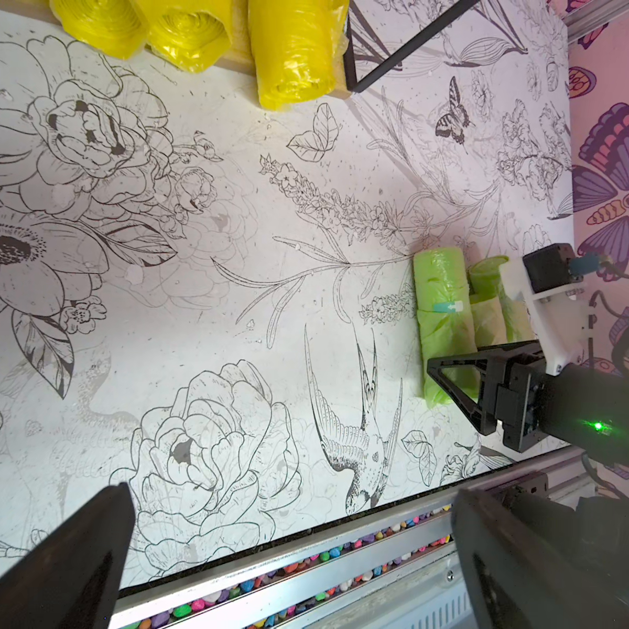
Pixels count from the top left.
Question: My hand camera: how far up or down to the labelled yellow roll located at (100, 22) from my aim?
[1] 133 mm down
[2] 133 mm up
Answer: 2

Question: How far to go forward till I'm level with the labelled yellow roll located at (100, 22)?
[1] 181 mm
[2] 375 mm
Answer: 1

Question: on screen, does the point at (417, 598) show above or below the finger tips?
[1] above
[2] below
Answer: 2

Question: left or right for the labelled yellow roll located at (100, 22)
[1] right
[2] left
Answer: 2

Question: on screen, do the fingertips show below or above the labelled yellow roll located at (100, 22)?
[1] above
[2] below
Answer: 2

